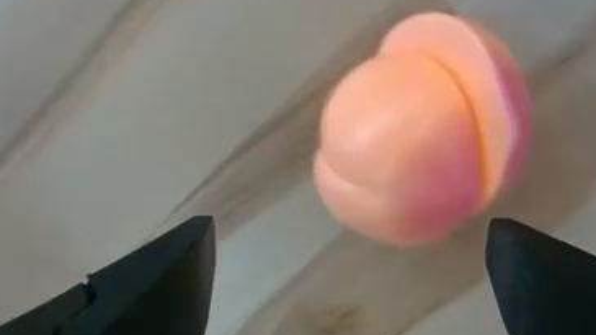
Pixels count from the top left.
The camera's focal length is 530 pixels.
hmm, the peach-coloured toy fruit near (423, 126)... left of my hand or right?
I'd say right.
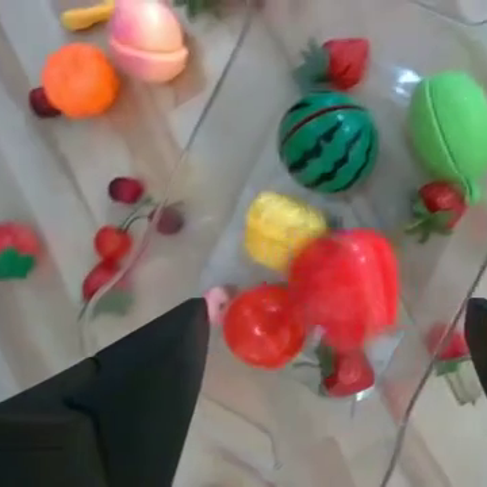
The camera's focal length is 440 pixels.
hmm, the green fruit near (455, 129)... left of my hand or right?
I'd say right.
